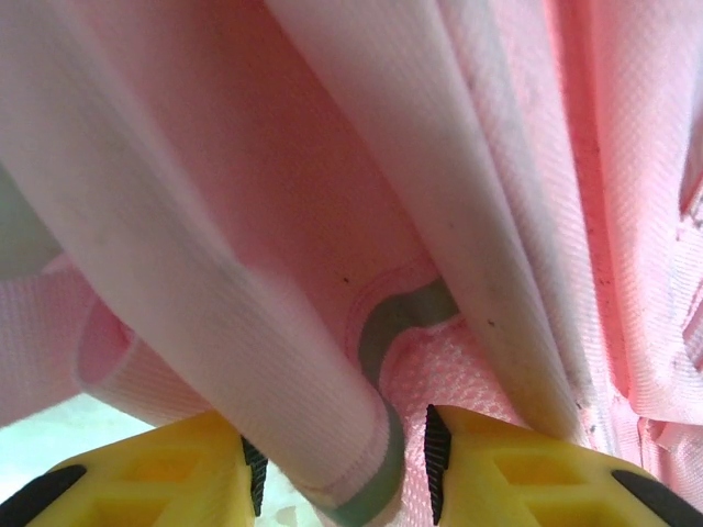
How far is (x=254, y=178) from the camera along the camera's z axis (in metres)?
0.083

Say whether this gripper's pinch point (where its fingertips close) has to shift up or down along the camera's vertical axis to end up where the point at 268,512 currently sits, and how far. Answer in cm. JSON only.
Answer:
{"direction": "down", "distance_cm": 5.1}

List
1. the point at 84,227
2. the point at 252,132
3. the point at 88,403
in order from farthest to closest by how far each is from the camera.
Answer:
the point at 88,403 → the point at 252,132 → the point at 84,227

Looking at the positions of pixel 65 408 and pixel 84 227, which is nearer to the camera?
pixel 84 227

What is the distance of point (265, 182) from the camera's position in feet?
0.274

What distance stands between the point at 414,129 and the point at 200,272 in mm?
38

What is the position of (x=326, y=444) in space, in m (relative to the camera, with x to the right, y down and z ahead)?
(-0.003, 0.028, 0.068)

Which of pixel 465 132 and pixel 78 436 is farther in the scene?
pixel 78 436

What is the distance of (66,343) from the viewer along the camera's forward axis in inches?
3.55

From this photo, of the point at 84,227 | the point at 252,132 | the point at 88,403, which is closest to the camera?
the point at 84,227

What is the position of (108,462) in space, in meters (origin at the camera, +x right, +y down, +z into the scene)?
(-0.036, 0.030, 0.065)

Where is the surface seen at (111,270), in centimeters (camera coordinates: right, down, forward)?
(-3.4, 0.0, 6.2)

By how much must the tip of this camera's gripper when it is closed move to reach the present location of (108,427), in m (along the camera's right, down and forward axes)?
(-0.060, 0.006, 0.013)

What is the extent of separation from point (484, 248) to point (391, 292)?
0.024 metres

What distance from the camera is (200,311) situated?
6.3 centimetres

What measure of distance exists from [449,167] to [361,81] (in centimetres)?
1.8

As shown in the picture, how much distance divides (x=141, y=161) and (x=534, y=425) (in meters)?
0.085

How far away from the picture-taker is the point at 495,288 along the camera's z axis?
75mm

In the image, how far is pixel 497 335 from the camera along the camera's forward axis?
3.11 inches

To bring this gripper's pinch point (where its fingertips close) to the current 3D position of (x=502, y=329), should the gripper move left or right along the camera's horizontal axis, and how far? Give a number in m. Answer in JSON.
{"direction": "right", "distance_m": 0.028}

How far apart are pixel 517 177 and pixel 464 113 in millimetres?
14

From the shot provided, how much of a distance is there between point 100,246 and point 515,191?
0.210 feet

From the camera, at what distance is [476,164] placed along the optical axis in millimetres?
66

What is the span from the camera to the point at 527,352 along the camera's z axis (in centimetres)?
7.9

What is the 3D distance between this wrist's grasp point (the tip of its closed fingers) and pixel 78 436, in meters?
0.066

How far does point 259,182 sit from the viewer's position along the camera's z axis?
83 mm

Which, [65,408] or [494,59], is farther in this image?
[65,408]
